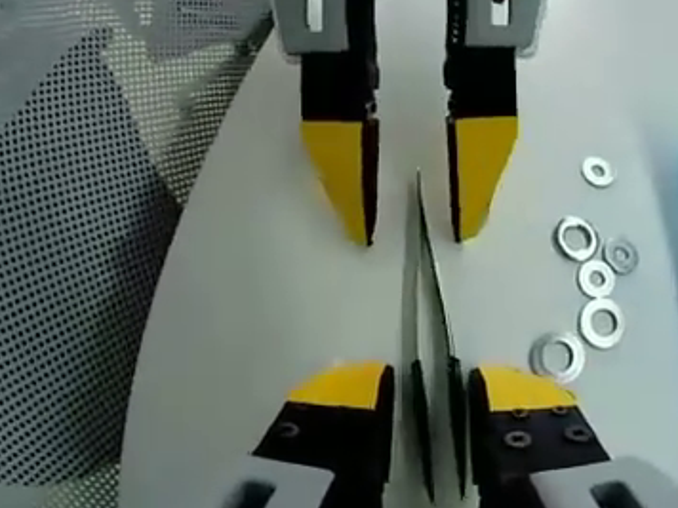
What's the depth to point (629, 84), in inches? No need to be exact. 7 in or so.
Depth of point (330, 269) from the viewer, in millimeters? The depth is 152 mm.
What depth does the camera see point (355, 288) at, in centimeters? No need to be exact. Depth: 15 cm.
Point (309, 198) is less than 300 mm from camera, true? yes
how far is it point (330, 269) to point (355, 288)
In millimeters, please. roughly 12 mm
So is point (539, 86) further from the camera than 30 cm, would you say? no
